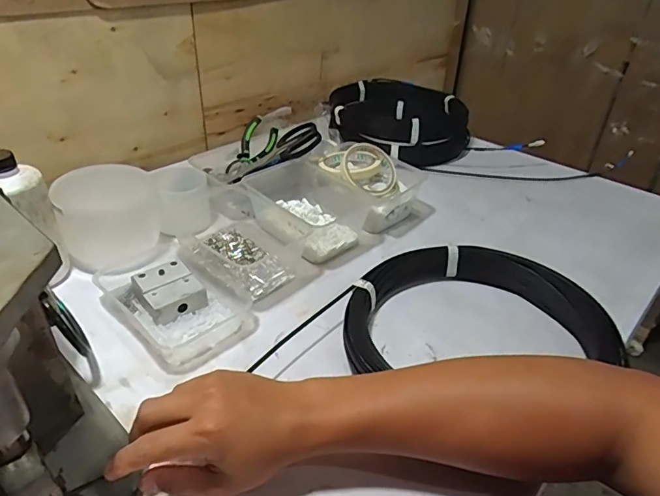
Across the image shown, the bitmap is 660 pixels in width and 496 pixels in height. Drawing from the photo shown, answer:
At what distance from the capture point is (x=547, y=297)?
1.852 ft

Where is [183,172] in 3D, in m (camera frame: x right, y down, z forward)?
(-0.210, -0.108, 0.681)

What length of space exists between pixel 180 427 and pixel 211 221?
0.439 m

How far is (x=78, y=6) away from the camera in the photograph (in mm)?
770

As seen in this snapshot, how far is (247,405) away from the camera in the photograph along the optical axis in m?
0.352

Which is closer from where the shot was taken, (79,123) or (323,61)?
(79,123)

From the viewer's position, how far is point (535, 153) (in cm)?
92.6

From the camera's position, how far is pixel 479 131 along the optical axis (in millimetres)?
1877

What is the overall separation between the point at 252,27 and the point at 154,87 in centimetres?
25.3

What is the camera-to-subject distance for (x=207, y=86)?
1.012 meters

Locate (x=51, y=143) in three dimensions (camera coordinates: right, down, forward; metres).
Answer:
(-0.480, -0.179, 0.820)

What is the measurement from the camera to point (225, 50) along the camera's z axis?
3.273ft

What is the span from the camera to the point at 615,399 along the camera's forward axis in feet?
1.088

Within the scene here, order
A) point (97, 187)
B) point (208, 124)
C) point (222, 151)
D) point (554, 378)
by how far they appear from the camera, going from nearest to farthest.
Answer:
1. point (554, 378)
2. point (97, 187)
3. point (222, 151)
4. point (208, 124)

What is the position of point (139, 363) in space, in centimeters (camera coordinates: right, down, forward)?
(-19.9, 12.1, 49.8)

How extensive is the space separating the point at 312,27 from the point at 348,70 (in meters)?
0.160

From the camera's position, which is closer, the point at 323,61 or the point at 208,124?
the point at 208,124

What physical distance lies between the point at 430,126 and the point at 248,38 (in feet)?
1.419

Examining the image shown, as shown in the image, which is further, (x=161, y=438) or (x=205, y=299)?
(x=205, y=299)

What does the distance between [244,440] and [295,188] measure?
507mm

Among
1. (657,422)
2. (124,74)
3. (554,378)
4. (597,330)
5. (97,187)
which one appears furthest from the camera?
(124,74)

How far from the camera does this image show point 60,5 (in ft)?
2.478

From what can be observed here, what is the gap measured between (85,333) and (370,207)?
39.2 cm
